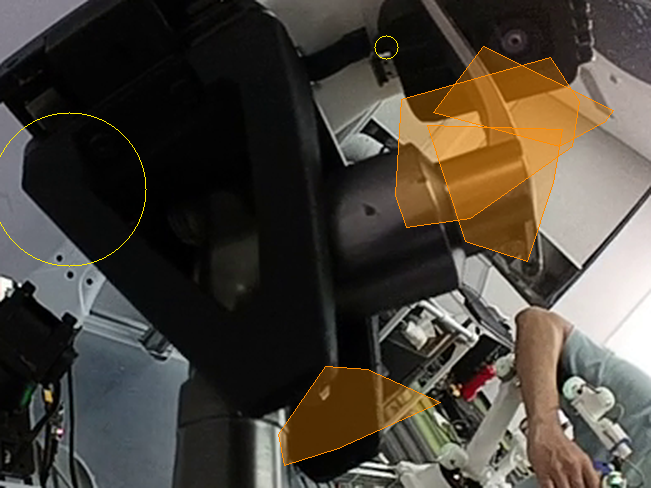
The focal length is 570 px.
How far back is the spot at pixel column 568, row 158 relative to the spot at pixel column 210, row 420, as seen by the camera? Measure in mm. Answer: 4945 mm
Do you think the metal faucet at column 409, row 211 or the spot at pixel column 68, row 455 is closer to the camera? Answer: The metal faucet at column 409, row 211
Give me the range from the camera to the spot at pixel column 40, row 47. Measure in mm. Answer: 109 mm
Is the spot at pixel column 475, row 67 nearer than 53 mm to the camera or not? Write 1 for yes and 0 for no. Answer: 0
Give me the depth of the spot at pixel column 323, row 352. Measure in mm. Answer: 77 mm
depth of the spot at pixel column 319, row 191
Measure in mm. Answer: 93 mm
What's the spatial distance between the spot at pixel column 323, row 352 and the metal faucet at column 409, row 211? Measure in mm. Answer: 29 mm
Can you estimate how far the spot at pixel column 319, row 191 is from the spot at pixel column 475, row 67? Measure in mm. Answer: 41 mm
